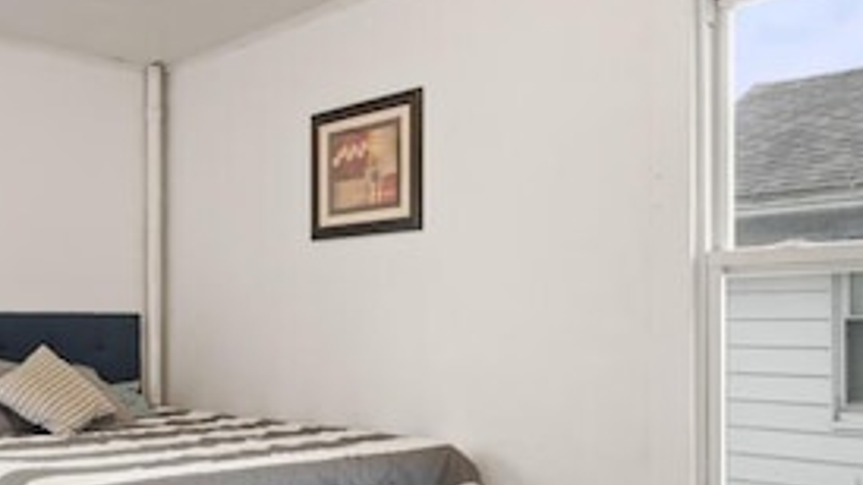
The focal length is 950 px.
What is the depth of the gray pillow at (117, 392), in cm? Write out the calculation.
Edge pixels: (71, 364), (150, 411)
Real size ≈ 40.8 cm
Size in pixels = √((150 - 71)² + (411 - 364)²) = 92 px
Depth = focal length × real size / size in pixels = 950 × 40.8 / 92 = 421.3 cm
